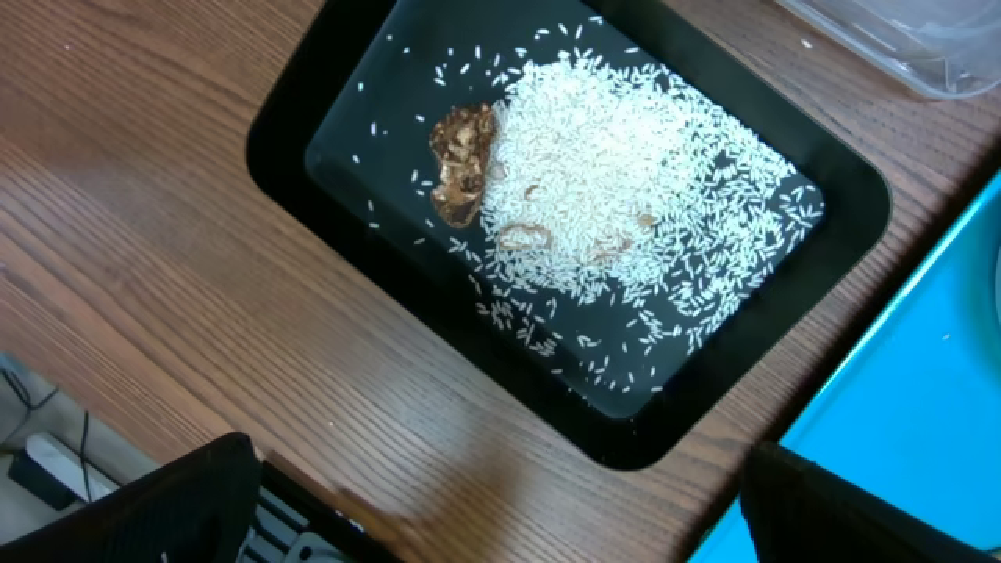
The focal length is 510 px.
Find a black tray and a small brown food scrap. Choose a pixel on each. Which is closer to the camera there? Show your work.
Black tray: at (623, 427), depth: about 28.8 cm
Small brown food scrap: at (463, 132), depth: about 25.2 cm
Comparison: 25.2 < 28.8
Closer: small brown food scrap
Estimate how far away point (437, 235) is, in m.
0.29
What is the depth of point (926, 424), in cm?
26.3
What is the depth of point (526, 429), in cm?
30.6
